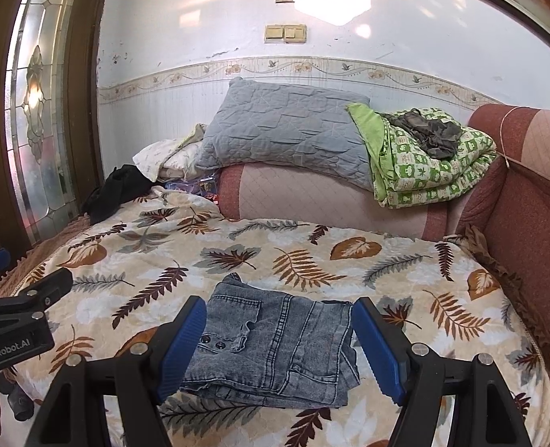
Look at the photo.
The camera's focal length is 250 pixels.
Between the folded grey-blue denim pants @ 273,347 and point 375,132, the greater distance from the camera belongs to point 375,132.
The distance between the lens and the grey quilted pillow @ 285,135 is 0.73 metres.
Between point 382,299 and the grey quilted pillow @ 285,135, the distance is 0.55 metres.
Point 404,379 has a depth from the camera of 0.07 metres.
The depth of the black garment @ 120,187 minus the depth of the green patterned quilt @ 429,167 comes out to 0.23 metres.
